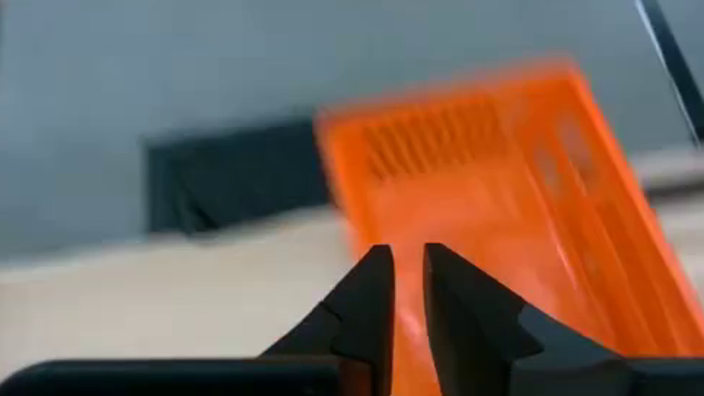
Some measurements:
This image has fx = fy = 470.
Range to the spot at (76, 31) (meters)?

1.591 meters

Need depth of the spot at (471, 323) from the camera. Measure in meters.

0.071 meters

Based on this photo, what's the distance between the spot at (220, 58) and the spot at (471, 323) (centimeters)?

159.5 centimeters

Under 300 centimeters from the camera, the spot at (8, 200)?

yes

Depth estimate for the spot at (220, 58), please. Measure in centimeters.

152.9 centimeters

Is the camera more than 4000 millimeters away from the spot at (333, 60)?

no

